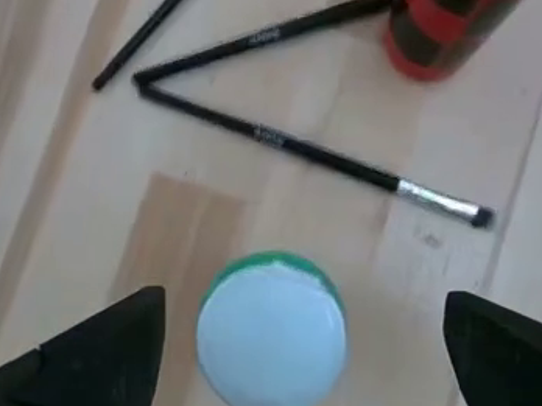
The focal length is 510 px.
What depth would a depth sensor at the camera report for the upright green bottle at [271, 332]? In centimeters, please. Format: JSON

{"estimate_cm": 8.8}

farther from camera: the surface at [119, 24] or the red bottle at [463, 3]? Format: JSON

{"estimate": "surface at [119, 24]"}

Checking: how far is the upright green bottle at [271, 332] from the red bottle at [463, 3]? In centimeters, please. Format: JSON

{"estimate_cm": 11.0}

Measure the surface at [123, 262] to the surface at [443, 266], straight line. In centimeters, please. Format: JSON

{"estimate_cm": 11.9}

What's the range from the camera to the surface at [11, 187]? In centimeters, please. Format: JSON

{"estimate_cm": 19.4}

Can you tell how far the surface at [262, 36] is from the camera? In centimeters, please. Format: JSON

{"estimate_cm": 19.7}

